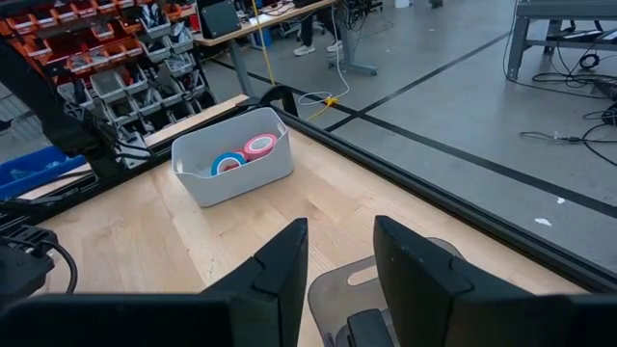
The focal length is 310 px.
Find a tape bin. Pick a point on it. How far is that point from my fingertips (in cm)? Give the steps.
Where the fingertips would meet: pixel (340, 229), depth ≈ 10.9 cm
Tape bin: pixel (202, 145), depth ≈ 59.5 cm
Forward = object depth − fingertip depth = 59.5 − 10.9 = 48.6 cm
Right of the fingertips ≈ -21.4 cm
Down from the fingertips ≈ -7.8 cm
Straight-line distance = √(forward² + right² + down²) = √(48.6² + (-21.4)² + (-7.8)²) = 53.7 cm
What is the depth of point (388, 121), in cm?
229.8
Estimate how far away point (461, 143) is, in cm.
192.1
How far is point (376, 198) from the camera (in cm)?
46.1
